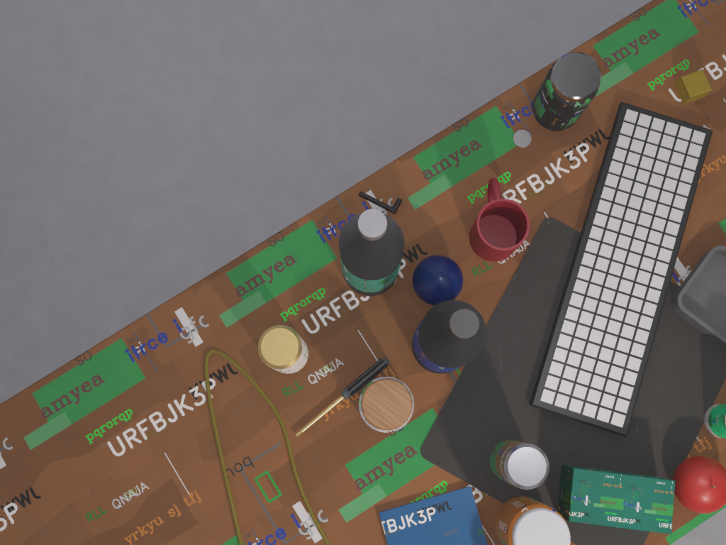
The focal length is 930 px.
Q1. From the camera, how far is the screwdriver located at column 351, row 389? In m, please.
A1. Around 1.21 meters

Q2. From the camera, how far is the ball located at column 437, row 279? In m, please.
A2. Around 1.18 meters

Q3. Find the depth of the jar located at column 566, row 91. In m, please.
A3. Around 1.15 meters

Q4. Tell which is farther away: the hex key located at column 381, row 204 or the point at column 219, row 164.
A4. The point at column 219, row 164

Q5. Check whether the distance from the camera to the point at column 624, row 326 is below 0.54 meters. (yes/no)
A5. No

Q6. The point at column 700, row 286 or the point at column 260, row 97, which one's closer?
A6. The point at column 700, row 286

Q7. Range to the point at column 644, row 494? In m, please.
A7. Around 1.13 meters

Q8. Straight-line distance, the point at column 644, row 494 to the screwdriver located at column 351, row 389? In m, please.
A8. Around 0.39 meters

